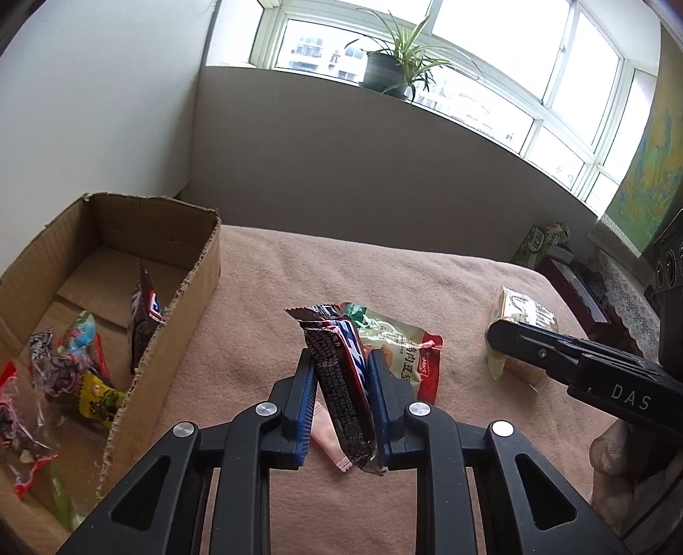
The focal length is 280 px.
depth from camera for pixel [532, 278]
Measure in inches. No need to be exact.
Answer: 16 in.
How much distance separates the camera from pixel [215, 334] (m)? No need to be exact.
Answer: 0.19 m.
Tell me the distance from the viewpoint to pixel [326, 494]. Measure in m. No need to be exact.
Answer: 0.13 m.
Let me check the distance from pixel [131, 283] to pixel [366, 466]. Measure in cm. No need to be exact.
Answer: 23 cm.
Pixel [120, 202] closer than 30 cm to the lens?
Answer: Yep.
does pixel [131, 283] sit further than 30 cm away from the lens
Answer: Nope.
